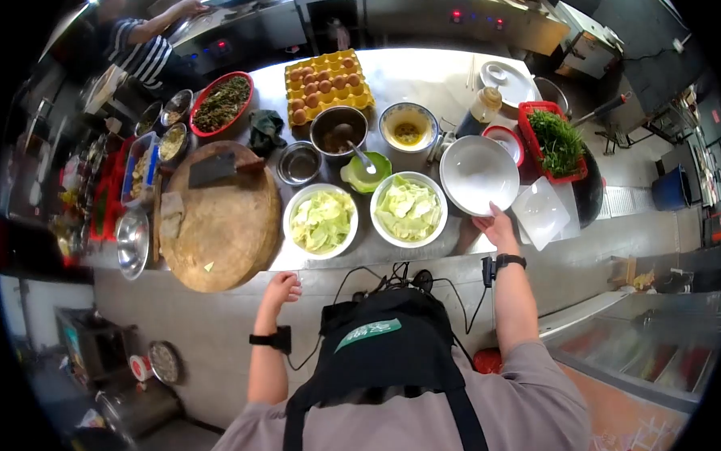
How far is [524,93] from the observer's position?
0.738 meters

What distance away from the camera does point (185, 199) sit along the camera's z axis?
67.7 centimetres

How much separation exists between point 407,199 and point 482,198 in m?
0.216

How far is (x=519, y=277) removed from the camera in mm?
428

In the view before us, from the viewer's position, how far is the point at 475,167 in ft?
2.128

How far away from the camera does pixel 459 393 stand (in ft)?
0.697

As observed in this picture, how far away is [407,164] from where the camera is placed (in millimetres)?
721

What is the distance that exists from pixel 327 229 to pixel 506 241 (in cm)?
44.1

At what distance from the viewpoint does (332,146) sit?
0.673 metres

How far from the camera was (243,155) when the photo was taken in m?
0.666

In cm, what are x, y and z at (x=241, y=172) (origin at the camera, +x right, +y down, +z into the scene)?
(-34.7, -15.2, 65.0)

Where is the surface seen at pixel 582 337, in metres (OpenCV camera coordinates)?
(1.373, 0.709, 0.944)

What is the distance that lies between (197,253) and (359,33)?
5.736 ft

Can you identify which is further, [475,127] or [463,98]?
[463,98]

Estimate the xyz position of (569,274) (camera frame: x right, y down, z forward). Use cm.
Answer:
(171.1, 41.2, 146.7)

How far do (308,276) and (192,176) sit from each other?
1.003m

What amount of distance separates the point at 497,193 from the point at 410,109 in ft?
1.213

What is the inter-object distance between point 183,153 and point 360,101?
0.750 m

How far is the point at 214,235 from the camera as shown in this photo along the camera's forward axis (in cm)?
64.1
